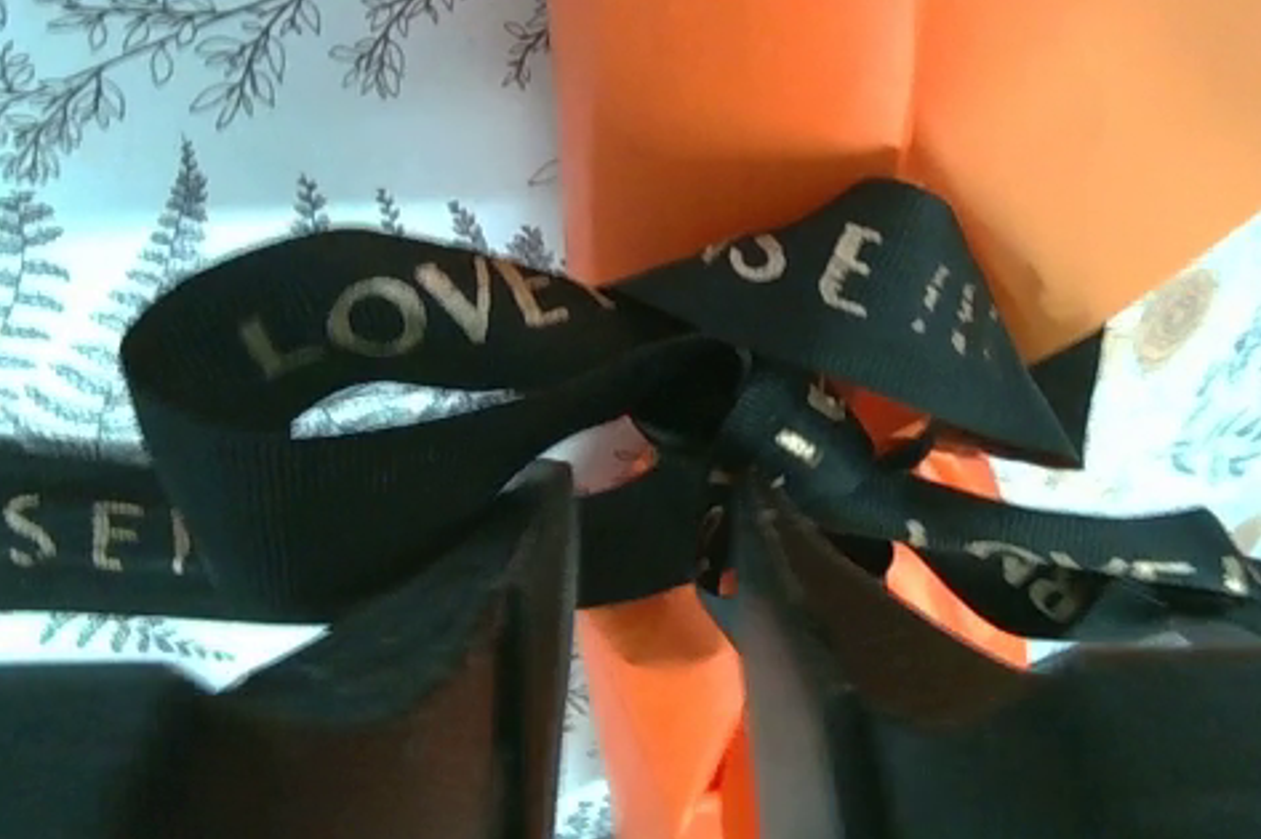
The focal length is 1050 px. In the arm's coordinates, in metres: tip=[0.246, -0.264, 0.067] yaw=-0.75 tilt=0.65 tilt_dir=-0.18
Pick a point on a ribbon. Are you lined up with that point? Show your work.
Ribbon: at (414, 315)
Going straight down, the gripper lands at: (651, 487)
Gap right in the picture ≈ -0.032 m
Gap up in the picture ≈ 0.039 m
Picture right, in the arm's axes = (cos(yaw), sin(yaw)) = (cos(-0.75), sin(-0.75)) = (0.732, -0.682)
Picture up, in the arm's axes = (-sin(yaw), cos(yaw)) = (0.682, 0.732)
Move = gap right × picture right + gap up × picture up = -0.032 × (0.732, -0.682) + 0.039 × (0.682, 0.732) = (0.003, 0.050) m
New position = tip + move = (0.246, -0.264) + (0.003, 0.050) = (0.249, -0.214) m
Distance to move = √(0.003² + 0.050²) = 0.050 m
Lined up (within 0.02 m)? 0.050 ≥ 0.02, so no
